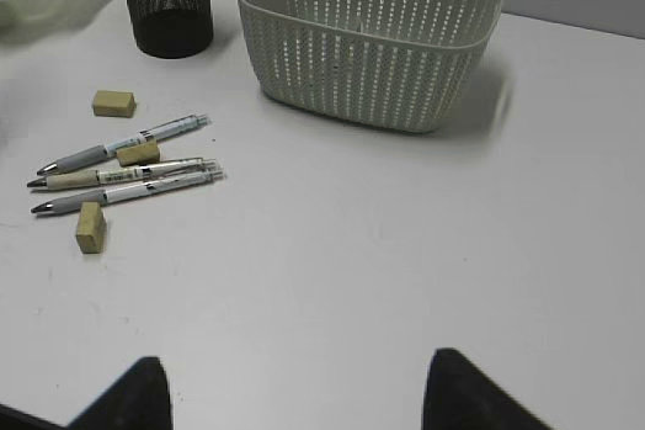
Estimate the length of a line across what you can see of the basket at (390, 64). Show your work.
Real size ≈ 18.3 cm
Opposite edges: (254, 66), (474, 66)
Size in pixels = 474 - 254 = 220 px
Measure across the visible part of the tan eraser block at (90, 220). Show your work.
Real size ≈ 3.8 cm
Opposite edges: (90, 202), (90, 253)
Size in pixels = 253 - 202 = 51 px
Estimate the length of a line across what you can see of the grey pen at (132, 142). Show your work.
Real size ≈ 14.5 cm
Opposite edges: (37, 174), (206, 118)
Size in pixels = √((206 - 37)² + (174 - 118)²) = 178 px
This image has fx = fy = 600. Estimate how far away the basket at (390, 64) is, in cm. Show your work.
Depth = focal length × real size / size in pixels = 600 × 18.3 / 220 = 49.9 cm
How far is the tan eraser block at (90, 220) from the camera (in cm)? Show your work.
Depth = focal length × real size / size in pixels = 600 × 3.8 / 51 = 44.7 cm
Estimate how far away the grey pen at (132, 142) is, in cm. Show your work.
Depth = focal length × real size / size in pixels = 600 × 14.5 / 178 = 48.9 cm
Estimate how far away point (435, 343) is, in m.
0.390
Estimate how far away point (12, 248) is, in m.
0.437
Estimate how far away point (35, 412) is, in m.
0.360
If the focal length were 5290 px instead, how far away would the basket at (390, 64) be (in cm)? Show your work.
Depth = focal length × real size / size in pixels = 5290 × 18.3 / 220 = 440.0 cm
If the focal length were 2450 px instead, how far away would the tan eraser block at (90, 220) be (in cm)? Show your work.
Depth = focal length × real size / size in pixels = 2450 × 3.8 / 51 = 182.5 cm
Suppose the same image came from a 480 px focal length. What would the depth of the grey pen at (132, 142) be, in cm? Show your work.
Depth = focal length × real size / size in pixels = 480 × 14.5 / 178 = 39.1 cm
